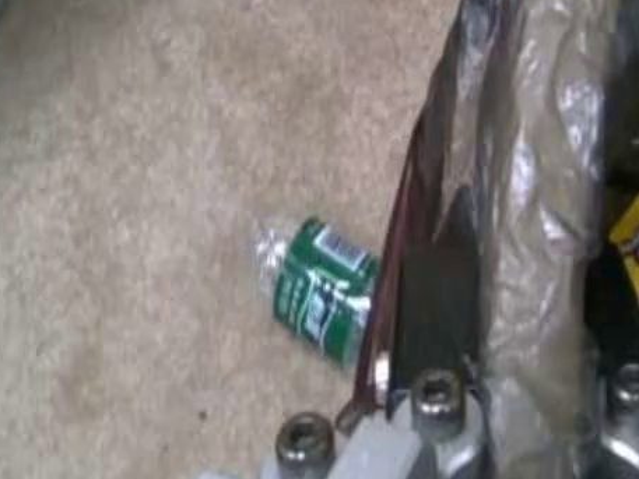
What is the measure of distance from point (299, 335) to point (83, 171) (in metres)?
0.20

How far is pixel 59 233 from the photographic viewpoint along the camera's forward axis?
1.744 feet

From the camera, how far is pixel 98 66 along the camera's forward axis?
0.61 meters

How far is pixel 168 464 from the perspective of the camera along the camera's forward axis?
44.1 cm

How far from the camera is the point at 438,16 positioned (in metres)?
0.61

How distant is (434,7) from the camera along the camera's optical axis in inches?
24.20

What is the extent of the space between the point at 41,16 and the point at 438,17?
1.142 ft

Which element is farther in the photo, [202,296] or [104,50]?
[104,50]

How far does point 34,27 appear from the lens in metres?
0.63

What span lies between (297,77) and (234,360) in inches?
8.09

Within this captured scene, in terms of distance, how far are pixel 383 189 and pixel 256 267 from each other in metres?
0.10

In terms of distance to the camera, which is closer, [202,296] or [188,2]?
[202,296]

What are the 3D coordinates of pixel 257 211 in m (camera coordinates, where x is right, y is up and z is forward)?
(-0.044, 0.016, 0.525)

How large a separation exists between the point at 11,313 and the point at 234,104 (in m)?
0.20

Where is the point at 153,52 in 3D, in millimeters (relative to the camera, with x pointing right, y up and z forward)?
(-139, 121, 613)

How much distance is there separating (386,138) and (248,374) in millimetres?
182

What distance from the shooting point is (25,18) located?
0.64m

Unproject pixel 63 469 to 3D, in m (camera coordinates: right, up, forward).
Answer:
(-0.151, -0.104, 0.446)

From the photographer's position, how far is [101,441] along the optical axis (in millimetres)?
452

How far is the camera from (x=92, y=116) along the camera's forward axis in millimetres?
582

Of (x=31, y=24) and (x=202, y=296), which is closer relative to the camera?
(x=202, y=296)
